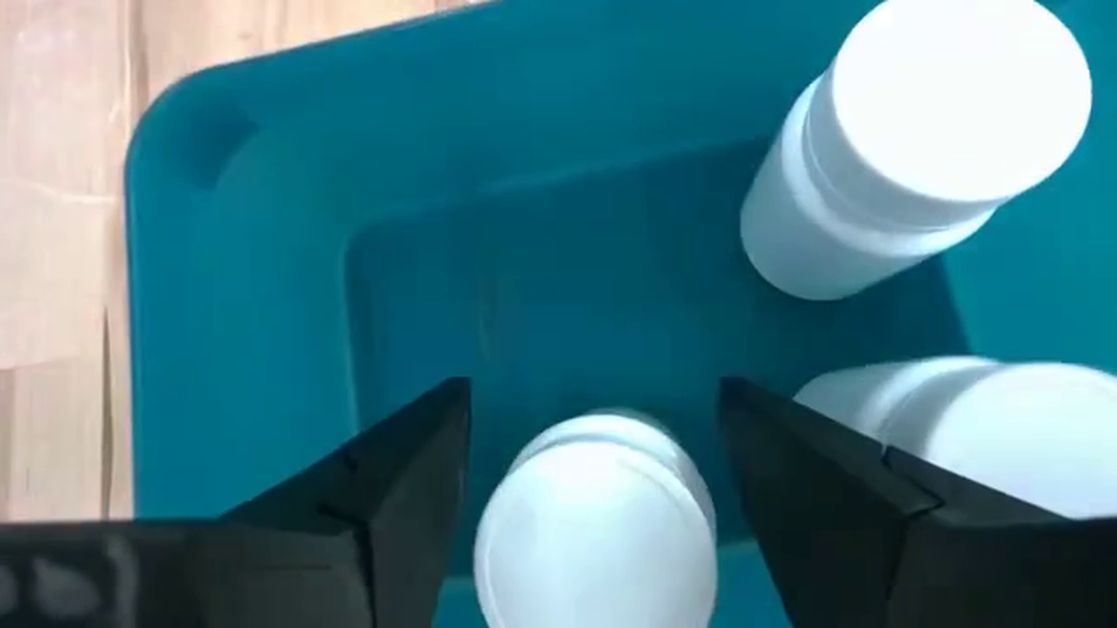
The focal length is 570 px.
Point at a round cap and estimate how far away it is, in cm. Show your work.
Location: (596, 550)
Edge pixels: (479, 534), (711, 534)
Size in pixels = 711 - 479 = 232 px
True size ≈ 3.5 cm
Depth = focal length × true size / size in pixels = 570 × 3.5 / 232 = 8.6 cm
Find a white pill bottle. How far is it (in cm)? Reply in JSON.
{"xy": [939, 116], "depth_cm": 8.4}
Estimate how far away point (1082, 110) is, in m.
0.081
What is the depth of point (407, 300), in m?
0.172
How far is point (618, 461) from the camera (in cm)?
8.6
